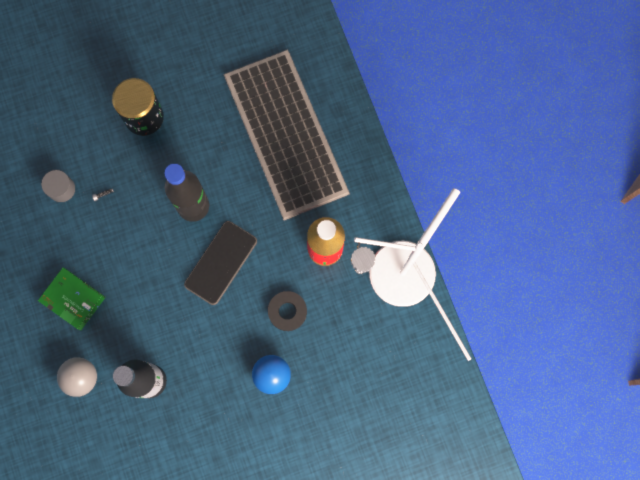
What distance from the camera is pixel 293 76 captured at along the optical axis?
1686 mm

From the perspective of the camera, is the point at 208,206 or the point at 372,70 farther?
the point at 372,70

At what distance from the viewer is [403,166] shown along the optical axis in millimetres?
2635

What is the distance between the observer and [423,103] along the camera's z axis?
8.767 ft

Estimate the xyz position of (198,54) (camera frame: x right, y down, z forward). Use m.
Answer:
(-0.231, -0.352, 1.710)

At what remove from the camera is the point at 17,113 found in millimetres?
1685

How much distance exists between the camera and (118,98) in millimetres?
1577

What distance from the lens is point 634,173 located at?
103.84 inches

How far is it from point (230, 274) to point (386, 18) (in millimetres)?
1369

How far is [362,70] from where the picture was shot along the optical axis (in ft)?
8.826

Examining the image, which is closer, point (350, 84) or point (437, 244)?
point (350, 84)

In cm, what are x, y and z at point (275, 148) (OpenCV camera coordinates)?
(-8.2, -16.9, 165.9)

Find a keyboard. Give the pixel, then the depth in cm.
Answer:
(286, 135), 166.7 cm

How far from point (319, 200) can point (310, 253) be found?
11.2 centimetres

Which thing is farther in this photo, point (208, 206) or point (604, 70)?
point (604, 70)

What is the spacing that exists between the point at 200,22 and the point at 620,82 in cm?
148.5

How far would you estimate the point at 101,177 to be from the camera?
166.4 cm

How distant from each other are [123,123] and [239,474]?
67.6 cm
